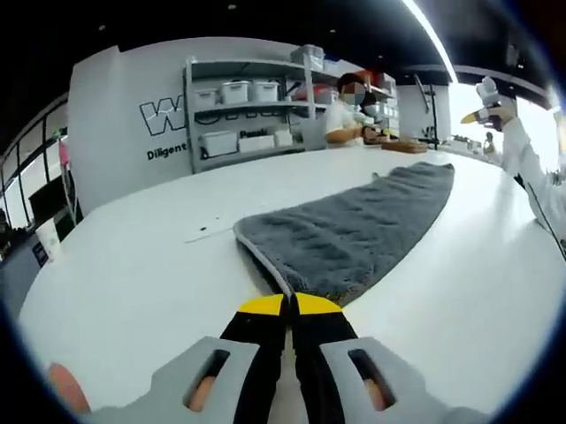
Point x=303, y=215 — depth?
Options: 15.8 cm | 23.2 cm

23.2 cm

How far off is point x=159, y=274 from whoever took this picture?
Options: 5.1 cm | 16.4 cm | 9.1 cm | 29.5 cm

16.4 cm

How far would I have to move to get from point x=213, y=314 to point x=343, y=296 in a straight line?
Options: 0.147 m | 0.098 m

0.098 m

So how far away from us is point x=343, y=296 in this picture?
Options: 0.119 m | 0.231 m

0.119 m

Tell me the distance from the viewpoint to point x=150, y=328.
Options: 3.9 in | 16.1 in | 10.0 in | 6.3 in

3.9 in

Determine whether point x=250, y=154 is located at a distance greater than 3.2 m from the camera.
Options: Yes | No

No

